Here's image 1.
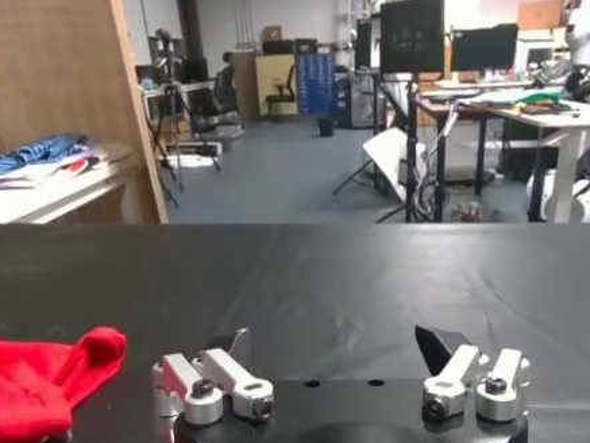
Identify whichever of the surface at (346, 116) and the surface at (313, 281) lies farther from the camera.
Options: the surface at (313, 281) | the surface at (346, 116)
the surface at (346, 116)

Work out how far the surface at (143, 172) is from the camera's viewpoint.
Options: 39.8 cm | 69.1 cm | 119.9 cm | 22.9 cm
119.9 cm

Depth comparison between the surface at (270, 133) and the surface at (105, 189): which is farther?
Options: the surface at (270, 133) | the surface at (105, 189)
the surface at (270, 133)

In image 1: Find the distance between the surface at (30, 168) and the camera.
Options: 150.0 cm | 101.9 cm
101.9 cm

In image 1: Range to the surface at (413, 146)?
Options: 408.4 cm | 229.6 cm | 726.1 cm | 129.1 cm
229.6 cm

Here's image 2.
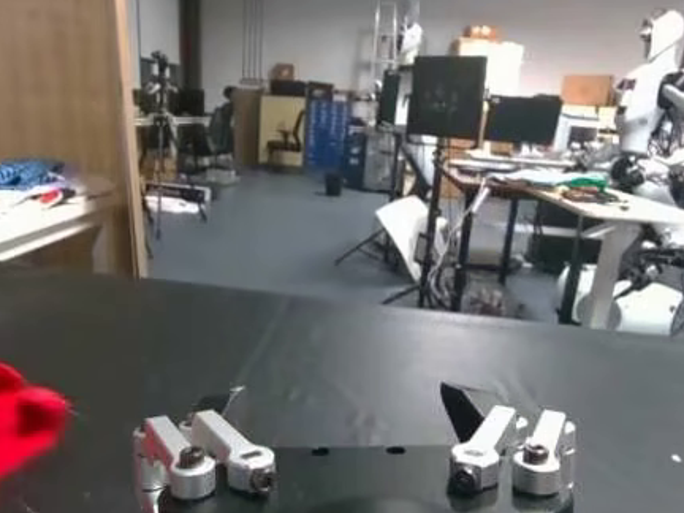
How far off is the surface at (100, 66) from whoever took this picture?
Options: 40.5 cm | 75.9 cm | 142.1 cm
142.1 cm

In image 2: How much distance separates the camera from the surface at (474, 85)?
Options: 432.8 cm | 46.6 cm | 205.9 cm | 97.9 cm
205.9 cm

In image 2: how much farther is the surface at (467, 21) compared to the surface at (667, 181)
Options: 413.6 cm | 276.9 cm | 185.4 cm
413.6 cm

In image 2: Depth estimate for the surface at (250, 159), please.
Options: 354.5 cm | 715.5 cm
715.5 cm

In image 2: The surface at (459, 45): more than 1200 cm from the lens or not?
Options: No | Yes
No

